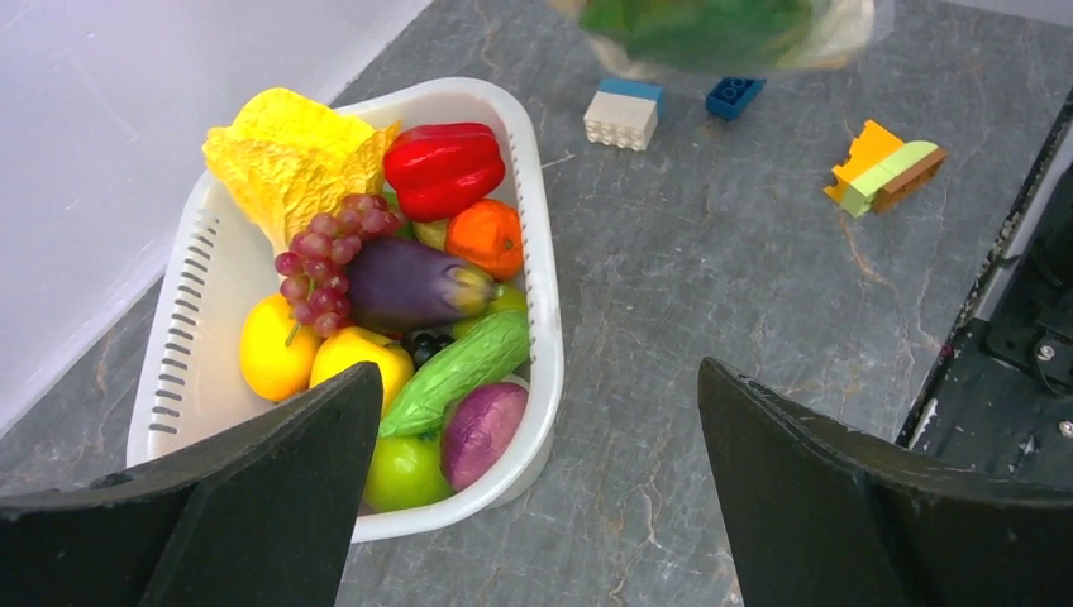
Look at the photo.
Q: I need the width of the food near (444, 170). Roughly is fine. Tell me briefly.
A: That'd be about 9 cm.
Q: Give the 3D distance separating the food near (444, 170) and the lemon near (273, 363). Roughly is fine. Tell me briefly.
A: I'd say 20 cm.
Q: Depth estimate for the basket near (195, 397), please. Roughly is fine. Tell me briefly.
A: Its depth is about 39 cm.
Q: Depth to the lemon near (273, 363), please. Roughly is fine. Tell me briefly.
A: It's about 41 cm away.
